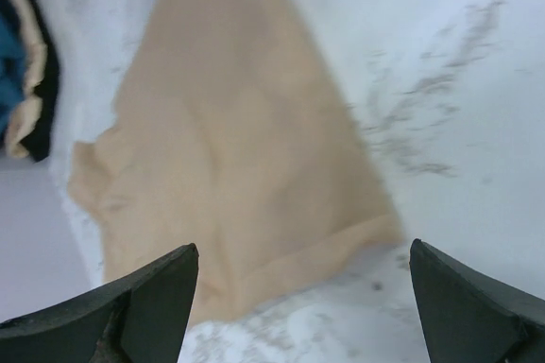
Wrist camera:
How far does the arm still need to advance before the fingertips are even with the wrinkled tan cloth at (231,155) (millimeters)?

122

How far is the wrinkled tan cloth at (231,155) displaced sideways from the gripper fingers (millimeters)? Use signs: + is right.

-54

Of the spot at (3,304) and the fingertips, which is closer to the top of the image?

the fingertips

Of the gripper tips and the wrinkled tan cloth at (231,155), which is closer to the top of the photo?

the wrinkled tan cloth at (231,155)

